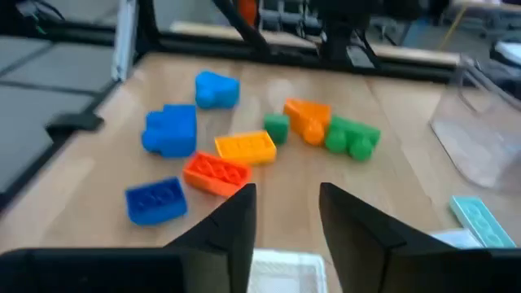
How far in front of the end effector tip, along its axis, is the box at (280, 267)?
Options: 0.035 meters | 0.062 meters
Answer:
0.062 meters
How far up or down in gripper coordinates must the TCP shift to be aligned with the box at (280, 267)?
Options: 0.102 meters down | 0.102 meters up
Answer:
0.102 meters down
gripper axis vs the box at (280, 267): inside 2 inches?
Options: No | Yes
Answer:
No
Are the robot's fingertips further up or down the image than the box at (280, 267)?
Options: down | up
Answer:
up
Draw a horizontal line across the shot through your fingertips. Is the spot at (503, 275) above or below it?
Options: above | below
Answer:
below
